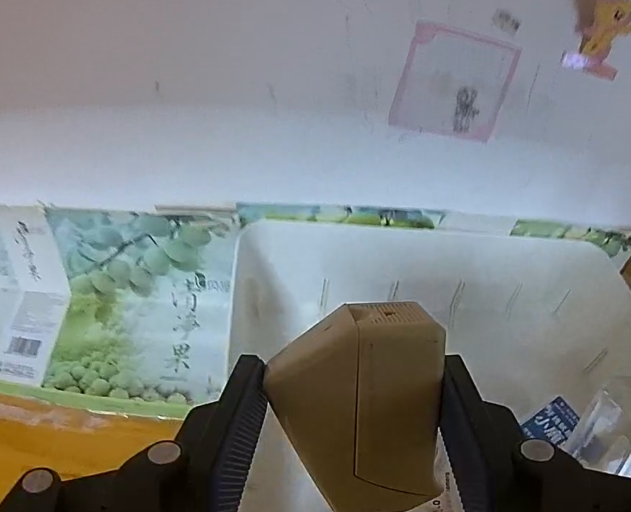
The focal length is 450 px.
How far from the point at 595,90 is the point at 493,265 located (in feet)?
0.542

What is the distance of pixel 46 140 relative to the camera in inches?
10.03

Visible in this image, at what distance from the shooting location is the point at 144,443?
26.7cm

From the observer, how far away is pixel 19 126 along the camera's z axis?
9.62 inches

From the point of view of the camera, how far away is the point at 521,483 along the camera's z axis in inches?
2.47

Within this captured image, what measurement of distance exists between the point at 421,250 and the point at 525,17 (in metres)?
0.187

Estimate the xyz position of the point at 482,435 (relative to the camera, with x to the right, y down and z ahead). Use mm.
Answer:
(32, 35, 76)

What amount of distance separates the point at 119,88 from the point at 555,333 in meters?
0.411

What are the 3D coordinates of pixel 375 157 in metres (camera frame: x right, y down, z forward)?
(0.039, -0.064, 0.284)

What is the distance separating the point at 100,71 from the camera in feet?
0.752

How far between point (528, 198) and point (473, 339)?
12.9cm

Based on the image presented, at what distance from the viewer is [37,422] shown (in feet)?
0.855

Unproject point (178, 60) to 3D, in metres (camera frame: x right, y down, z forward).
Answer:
(-0.081, -0.113, 0.231)

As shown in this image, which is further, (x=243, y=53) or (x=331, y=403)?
(x=243, y=53)

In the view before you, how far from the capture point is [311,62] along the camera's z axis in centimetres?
23.8

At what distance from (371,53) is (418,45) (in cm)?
2.8

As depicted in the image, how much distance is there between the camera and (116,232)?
310mm

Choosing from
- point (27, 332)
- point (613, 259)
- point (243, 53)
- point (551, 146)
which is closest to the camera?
point (243, 53)

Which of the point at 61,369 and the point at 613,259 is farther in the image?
the point at 613,259

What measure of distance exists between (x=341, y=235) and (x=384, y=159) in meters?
0.065

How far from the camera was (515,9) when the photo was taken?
215 millimetres

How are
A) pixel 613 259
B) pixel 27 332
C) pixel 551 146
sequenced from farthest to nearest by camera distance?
pixel 613 259, pixel 27 332, pixel 551 146
